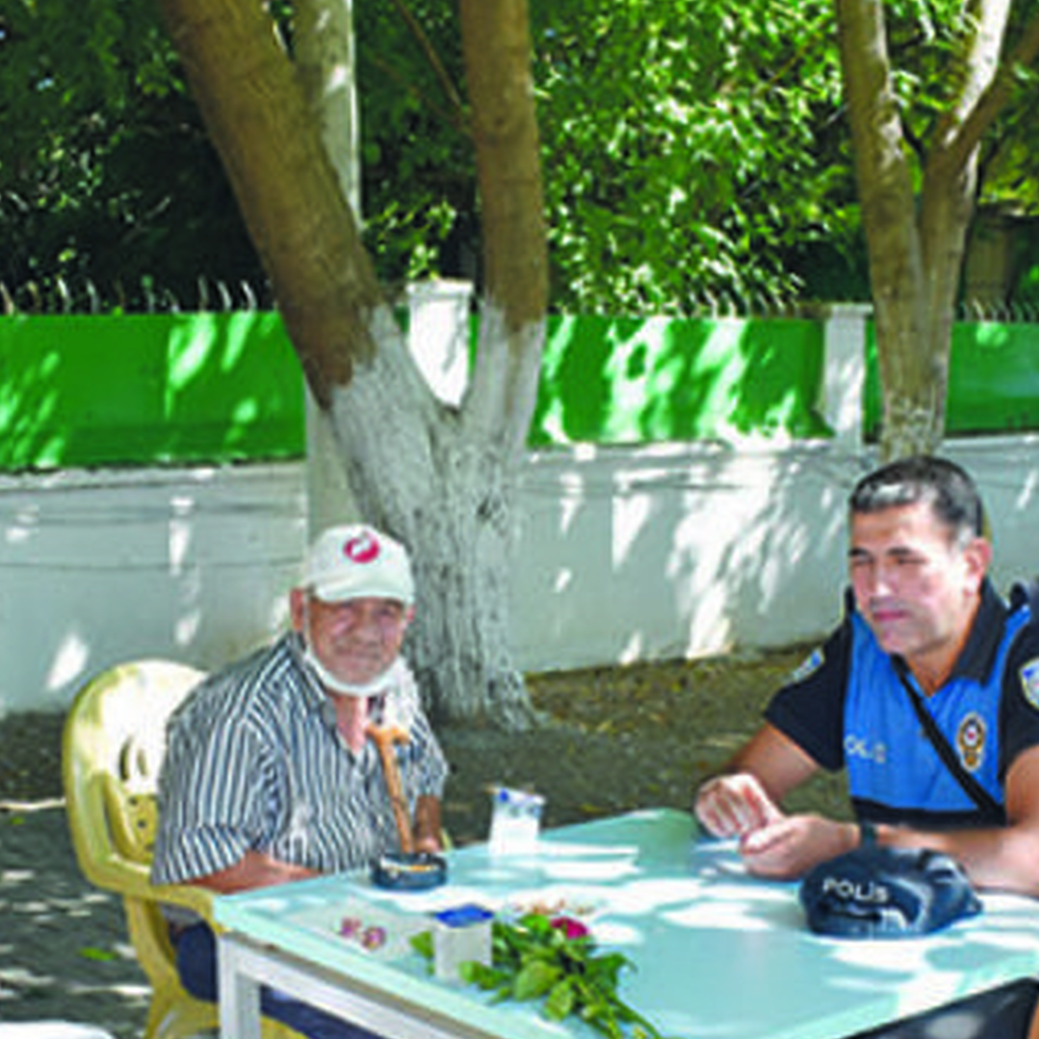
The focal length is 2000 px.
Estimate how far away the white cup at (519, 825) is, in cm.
388.9
